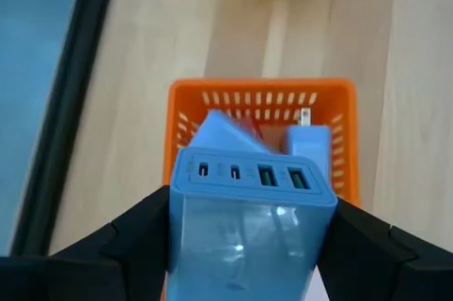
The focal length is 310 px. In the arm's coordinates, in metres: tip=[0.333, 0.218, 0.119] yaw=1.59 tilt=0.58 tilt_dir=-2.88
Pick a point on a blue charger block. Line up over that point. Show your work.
Blue charger block: pixel (250, 220)
Where the gripper would land: (238, 199)
Offset right in the image ≈ 0.005 m
Offset up in the image ≈ -0.007 m
Image right, in the arm's axes = (cos(yaw), sin(yaw)) = (cos(1.59), sin(1.59)) = (-0.019, 1.000)
Image up, in the arm's axes = (-sin(yaw), cos(yaw)) = (-1.000, -0.019)
Move = offset right × image right + offset up × image up = 0.005 × (-0.019, 1.000) + (-0.007) × (-1.000, -0.019) = (0.007, 0.005) m
Goal = tip + move = (0.333, 0.218) + (0.007, 0.005) = (0.340, 0.223) m
Length of the move = √(0.007² + 0.005²) = 0.009 m
Lined up already (within 0.02 m)? 0.009 < 0.02, so yes
